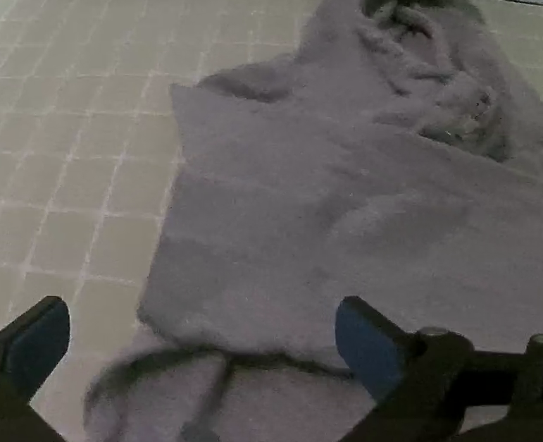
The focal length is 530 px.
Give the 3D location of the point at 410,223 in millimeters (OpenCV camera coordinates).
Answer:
(83, 2, 306)

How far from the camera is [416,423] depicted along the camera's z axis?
7.0 centimetres

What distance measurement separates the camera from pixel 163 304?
10.38 inches

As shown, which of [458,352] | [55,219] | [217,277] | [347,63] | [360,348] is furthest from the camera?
[347,63]

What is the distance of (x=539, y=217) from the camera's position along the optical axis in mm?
300

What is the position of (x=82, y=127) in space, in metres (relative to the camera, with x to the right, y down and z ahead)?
(-0.140, -0.069, 0.368)

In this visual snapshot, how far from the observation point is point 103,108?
0.380 meters

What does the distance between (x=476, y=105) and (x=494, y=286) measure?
0.113 metres

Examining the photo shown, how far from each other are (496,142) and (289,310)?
179 mm

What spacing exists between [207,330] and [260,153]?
12.1 cm

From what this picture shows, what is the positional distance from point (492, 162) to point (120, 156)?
0.822 ft

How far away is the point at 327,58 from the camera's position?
0.394 m

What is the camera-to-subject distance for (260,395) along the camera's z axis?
24.5 centimetres

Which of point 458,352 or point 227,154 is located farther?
point 227,154

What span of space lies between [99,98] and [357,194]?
0.705 ft

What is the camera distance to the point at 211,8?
0.462 meters

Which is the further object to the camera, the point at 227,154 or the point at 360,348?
the point at 227,154

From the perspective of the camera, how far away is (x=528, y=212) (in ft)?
0.991

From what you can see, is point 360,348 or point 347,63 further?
point 347,63

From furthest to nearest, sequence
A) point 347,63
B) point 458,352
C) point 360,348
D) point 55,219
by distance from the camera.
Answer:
point 347,63 > point 55,219 > point 360,348 > point 458,352

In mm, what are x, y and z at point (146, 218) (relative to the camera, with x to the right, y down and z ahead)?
(-78, -1, 320)

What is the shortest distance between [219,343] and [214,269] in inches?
1.65

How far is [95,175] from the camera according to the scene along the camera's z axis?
34.0cm
